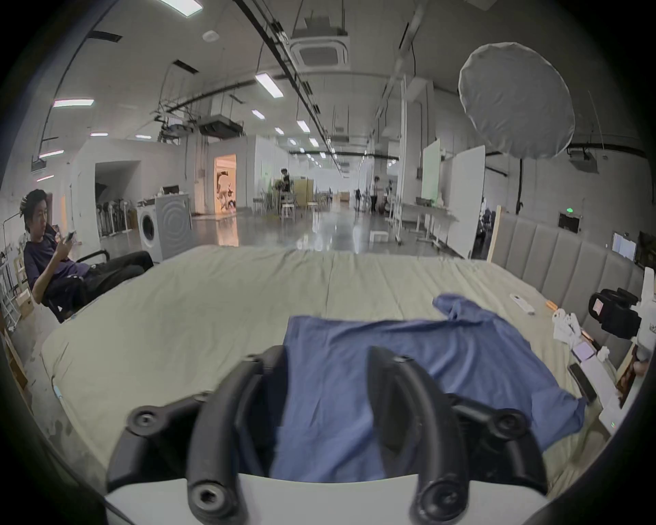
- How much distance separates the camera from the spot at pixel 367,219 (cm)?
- 564.8 cm
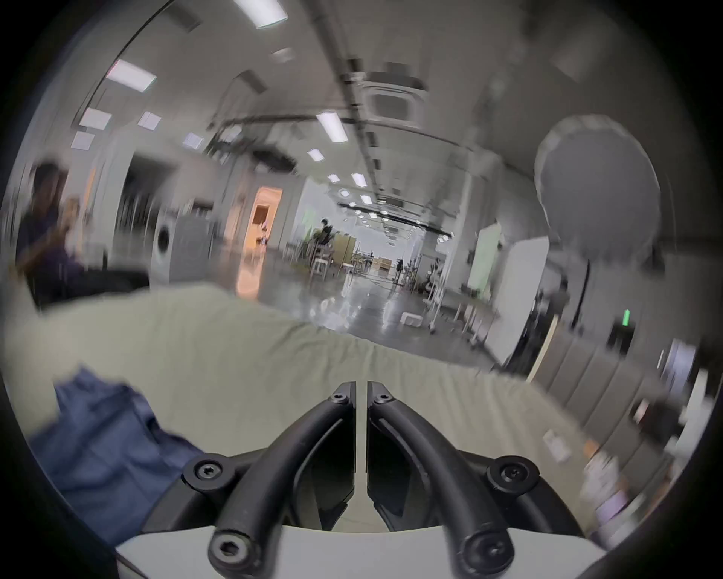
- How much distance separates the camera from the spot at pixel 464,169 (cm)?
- 568.2 cm
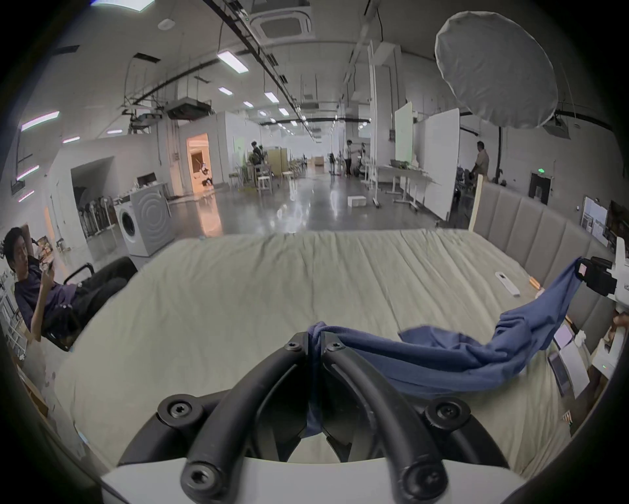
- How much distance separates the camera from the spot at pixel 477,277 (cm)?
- 55.8 cm
